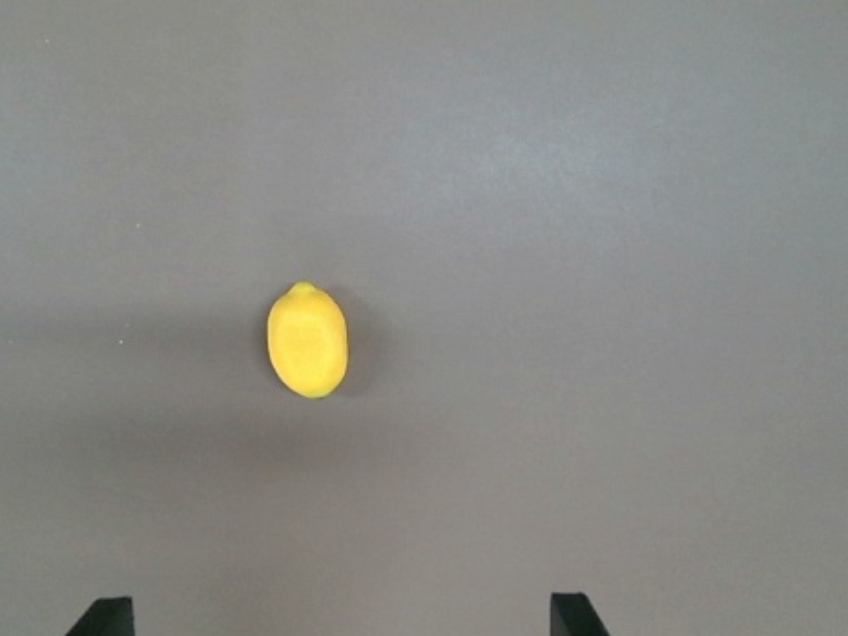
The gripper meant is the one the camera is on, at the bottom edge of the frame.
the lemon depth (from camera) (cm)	53.3
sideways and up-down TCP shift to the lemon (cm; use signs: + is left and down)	4.9, -4.0
